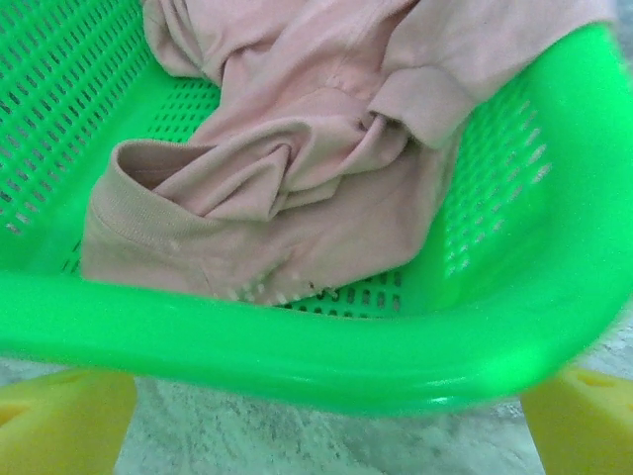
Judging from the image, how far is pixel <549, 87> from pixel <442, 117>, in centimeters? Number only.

3.8

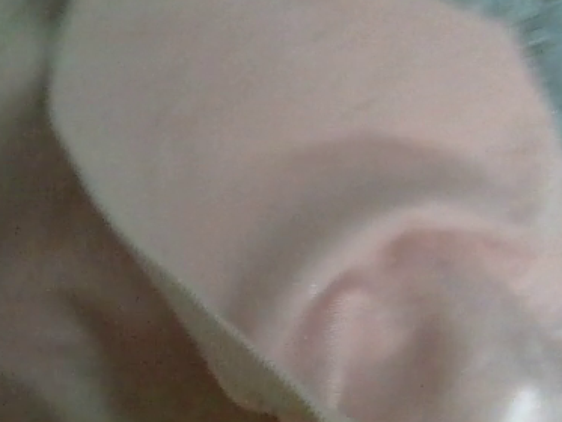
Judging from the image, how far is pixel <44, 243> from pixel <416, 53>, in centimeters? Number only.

9.6

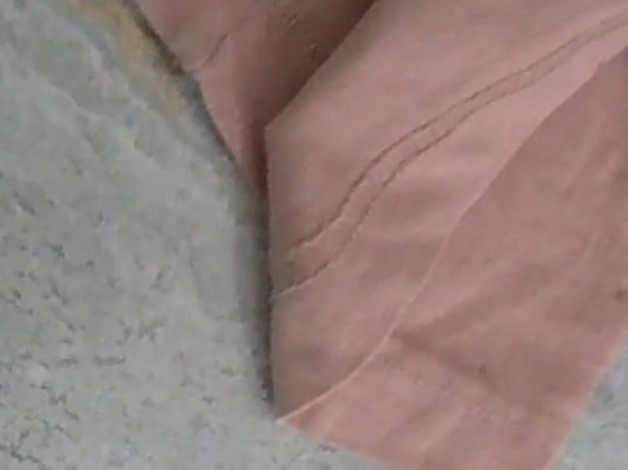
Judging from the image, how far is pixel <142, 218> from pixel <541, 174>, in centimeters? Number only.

8.8

